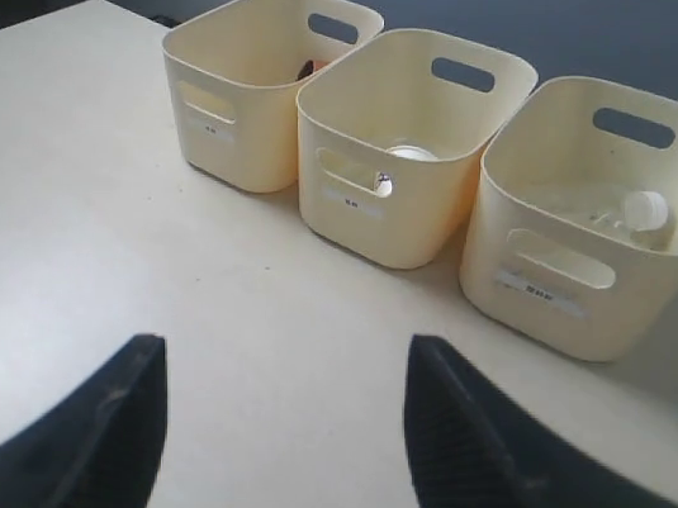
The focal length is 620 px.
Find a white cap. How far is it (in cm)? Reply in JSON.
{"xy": [645, 209], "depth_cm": 65.2}
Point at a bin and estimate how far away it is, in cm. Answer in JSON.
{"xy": [235, 60], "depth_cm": 77.9}
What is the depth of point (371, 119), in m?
0.738
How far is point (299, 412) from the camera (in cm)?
48.6
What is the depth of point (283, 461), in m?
0.454
